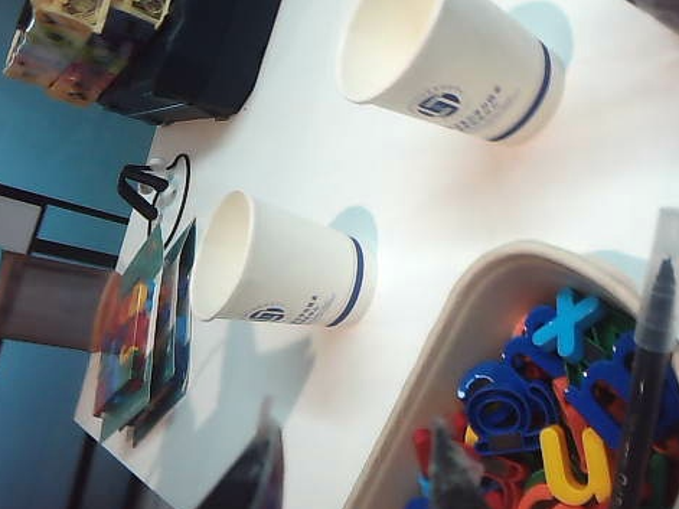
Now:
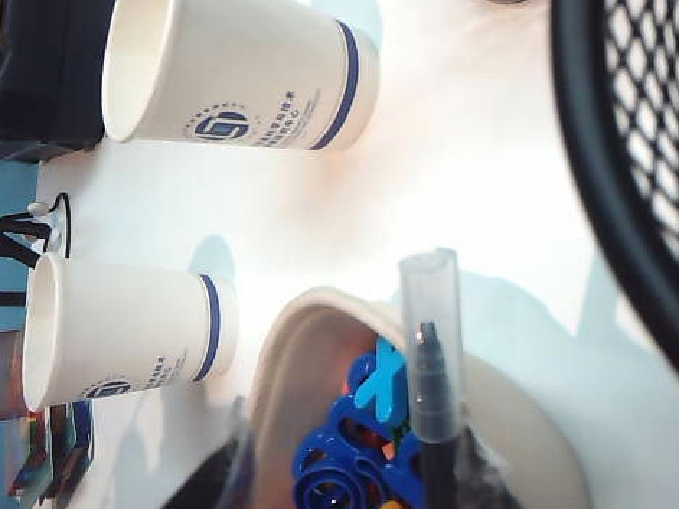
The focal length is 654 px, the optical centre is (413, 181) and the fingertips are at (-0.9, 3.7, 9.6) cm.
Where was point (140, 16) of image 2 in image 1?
[380, 6]
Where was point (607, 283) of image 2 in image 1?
out of view
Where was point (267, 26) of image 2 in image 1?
[495, 31]
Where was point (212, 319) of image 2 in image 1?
[357, 274]
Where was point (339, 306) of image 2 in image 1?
[546, 255]
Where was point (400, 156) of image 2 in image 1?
[575, 157]
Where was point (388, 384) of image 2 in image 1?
[570, 328]
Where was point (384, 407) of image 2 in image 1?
[566, 344]
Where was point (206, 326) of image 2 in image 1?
[352, 279]
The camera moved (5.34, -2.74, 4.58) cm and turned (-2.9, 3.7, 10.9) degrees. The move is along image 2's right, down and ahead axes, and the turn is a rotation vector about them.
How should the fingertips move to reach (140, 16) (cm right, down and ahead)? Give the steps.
Match in image 1: (380, 6)
Lens distortion: small
Without the rotation = (380, 6) rotated by (2.9, -3.7, -10.9) degrees = (300, -17)
Disparity in x = 300 − 140 = 160 px
Pixels from centre = 300 − 413 = -113 px
Depth = (focal length × move right − pixels from centre × move ahead) / disparity = (654 × 5.34 − (-113) × 4.58) / 160 = (3492.36 − (-517.54)) / 160 = 4009.9 / 160 = 25.1 cm
Right of the camera = (x − centre x) × depth / focal length = (140 − 413) × 25.1 / 654 = -10.5 cm
Down from the camera = (y − centre y) × depth / focal length = (16 − 181) × 25.1 / 654 = -6.3 cm
Offset = (right, down, depth) − fingertips = (-10.5, -6.3, 25.1) − (-0.9, 3.7, 9.6) = (-9.6, -10.0, 15.5) cm
Is that point where the fingertips would close? no
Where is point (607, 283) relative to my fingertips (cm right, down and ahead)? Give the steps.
Match in image 1: out of view, so can't triangulate
Estimated depth ≈ 16.9 cm
Right of the camera = (x − centre x) × depth / focal length = (607 − 413) × 16.9 / 654 = 5.0 cm
Down from the camera = (y − centre y) × depth / focal length = (283 − 181) × 16.9 / 654 = 2.6 cm
Offset = (right, down, depth) − fingertips = (5.0, 2.6, 16.9) − (-0.9, 3.7, 9.6) = (5.9, -1.1, 7.3) cm
Is that point where the fingertips would close? no
